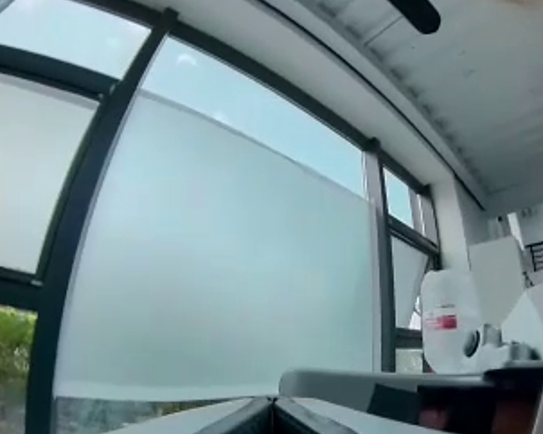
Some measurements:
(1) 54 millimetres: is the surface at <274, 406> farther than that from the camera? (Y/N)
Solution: Y
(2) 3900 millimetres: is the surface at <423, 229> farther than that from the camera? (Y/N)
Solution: N
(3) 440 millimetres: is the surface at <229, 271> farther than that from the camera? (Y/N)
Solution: Y
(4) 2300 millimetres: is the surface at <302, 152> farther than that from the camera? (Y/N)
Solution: N
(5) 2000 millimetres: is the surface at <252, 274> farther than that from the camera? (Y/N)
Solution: N
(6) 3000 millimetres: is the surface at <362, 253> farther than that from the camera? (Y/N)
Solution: N
